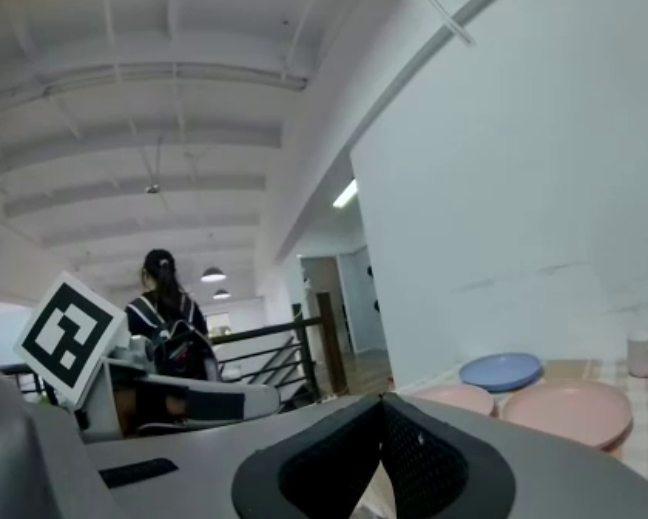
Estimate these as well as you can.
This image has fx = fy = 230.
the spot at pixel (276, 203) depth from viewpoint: 143.5 in.
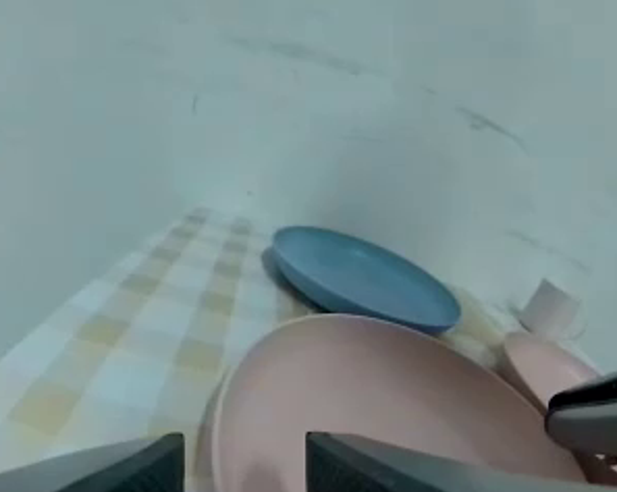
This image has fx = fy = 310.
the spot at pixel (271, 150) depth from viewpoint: 19.2 in.
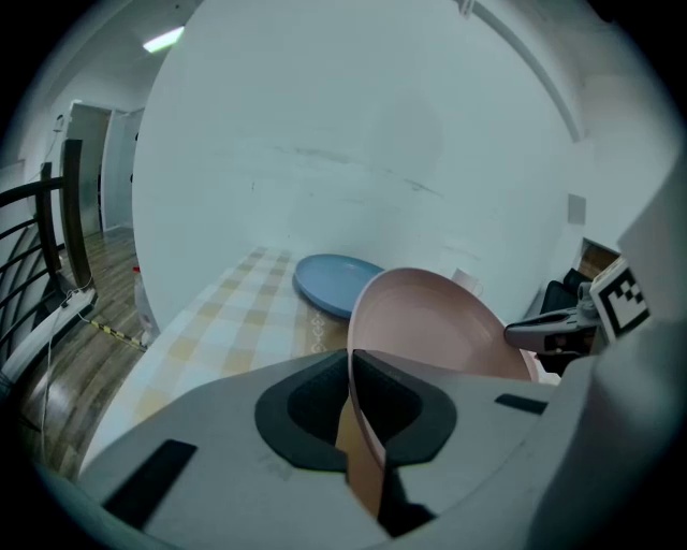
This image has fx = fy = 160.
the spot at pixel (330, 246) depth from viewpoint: 18.2 in.
